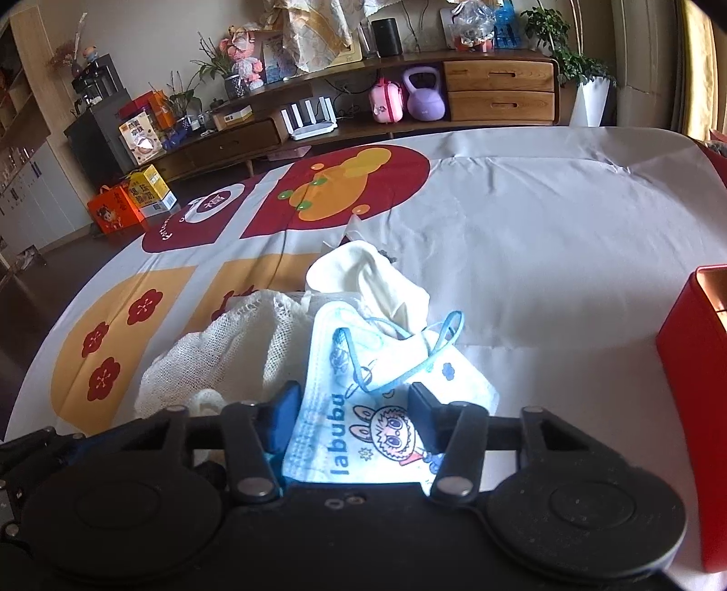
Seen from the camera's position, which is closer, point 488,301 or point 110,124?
point 488,301

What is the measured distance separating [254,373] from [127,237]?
2.08 m

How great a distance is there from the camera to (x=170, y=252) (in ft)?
1.26

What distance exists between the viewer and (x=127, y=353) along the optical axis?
0.28 meters

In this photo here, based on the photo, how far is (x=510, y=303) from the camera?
0.21 m

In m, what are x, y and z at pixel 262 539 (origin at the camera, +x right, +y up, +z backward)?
(-0.016, -0.039, -0.046)

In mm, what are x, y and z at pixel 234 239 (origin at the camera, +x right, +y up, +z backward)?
(-139, 79, -359)

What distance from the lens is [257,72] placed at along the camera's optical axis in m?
1.40

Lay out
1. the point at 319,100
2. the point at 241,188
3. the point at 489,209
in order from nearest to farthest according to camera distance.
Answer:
the point at 489,209, the point at 241,188, the point at 319,100

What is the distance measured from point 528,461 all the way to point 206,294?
305mm

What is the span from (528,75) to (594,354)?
4.603 feet

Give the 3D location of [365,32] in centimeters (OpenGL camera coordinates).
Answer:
(4.1, 129.4, -119.2)

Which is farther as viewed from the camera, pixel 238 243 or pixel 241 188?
pixel 241 188

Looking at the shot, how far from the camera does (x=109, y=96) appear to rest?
57.25 inches

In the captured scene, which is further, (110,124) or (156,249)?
(110,124)

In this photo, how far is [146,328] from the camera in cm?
29.3

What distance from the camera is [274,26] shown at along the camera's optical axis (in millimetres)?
1172

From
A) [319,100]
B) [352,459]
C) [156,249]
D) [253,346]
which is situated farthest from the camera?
[319,100]

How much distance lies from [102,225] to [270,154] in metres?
1.37

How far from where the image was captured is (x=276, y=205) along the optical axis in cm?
38.7

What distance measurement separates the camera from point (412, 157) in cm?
39.4

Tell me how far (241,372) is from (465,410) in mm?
133

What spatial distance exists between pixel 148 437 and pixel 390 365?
0.354ft
